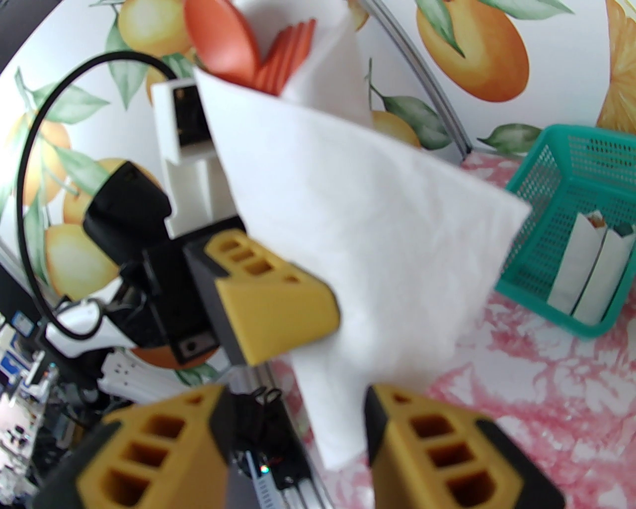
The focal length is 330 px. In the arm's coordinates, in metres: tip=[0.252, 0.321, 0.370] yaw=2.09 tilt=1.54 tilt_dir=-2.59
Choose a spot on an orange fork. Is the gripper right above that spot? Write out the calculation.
Orange fork: pixel (290, 49)
Spot straight below the gripper: (492, 496)
Gap right in the picture ≈ 0.053 m, after correcting for the viewing angle (in raw pixels, the point is left of the landing spot)
Gap up in the picture ≈ 0.050 m
Picture right, in the arm's axes = (cos(yaw), sin(yaw)) = (cos(2.09), sin(2.09)) = (-0.496, 0.868)
Picture up, in the arm's axes = (-sin(yaw), cos(yaw)) = (-0.868, -0.496)
Move = gap right * picture right + gap up * picture up = 0.053 * (-0.496, 0.868) + 0.050 * (-0.868, -0.496) = (-0.070, 0.021) m
Target = tip + move = (0.252, 0.321) + (-0.070, 0.021) = (0.182, 0.342) m
Distance to move = sqrt((-0.070)^2 + 0.021^2) = 0.073 m
Lined up (within 0.02 m)? 0.073 >= 0.02, so no
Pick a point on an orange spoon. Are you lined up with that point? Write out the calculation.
Orange spoon: pixel (218, 35)
Spot straight below the gripper: (492, 496)
Gap right in the picture ≈ 0.038 m, after correcting for the viewing angle (in raw pixels, the point is left of the landing spot)
Gap up in the picture ≈ 0.060 m
Picture right, in the arm's axes = (cos(yaw), sin(yaw)) = (cos(2.09), sin(2.09)) = (-0.496, 0.868)
Picture up, in the arm's axes = (-sin(yaw), cos(yaw)) = (-0.868, -0.496)
Move = gap right * picture right + gap up * picture up = 0.038 * (-0.496, 0.868) + 0.060 * (-0.868, -0.496) = (-0.071, 0.003) m
Target = tip + move = (0.252, 0.321) + (-0.071, 0.003) = (0.181, 0.324) m
Distance to move = sqrt((-0.071)^2 + 0.003^2) = 0.071 m
Lined up (within 0.02 m)? 0.071 >= 0.02, so no
